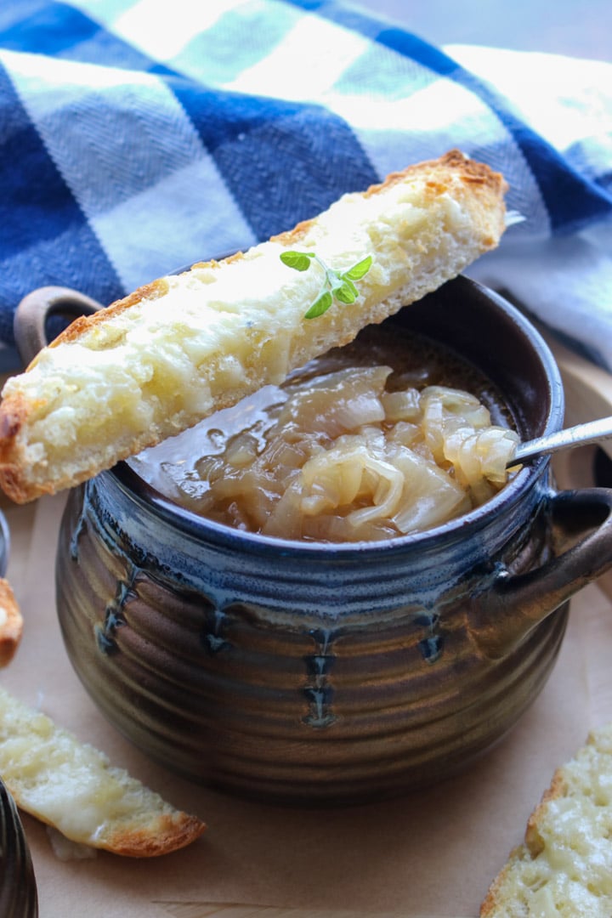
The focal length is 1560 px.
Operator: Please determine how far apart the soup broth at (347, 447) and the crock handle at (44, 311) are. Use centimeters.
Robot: 9.2 centimeters
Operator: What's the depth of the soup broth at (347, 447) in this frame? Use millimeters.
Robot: 385 millimeters
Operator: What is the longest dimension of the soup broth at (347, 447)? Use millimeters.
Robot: 94 millimeters
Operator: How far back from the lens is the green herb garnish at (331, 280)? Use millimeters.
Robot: 382 millimeters
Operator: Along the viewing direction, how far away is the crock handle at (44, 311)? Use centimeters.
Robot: 41.3 centimeters
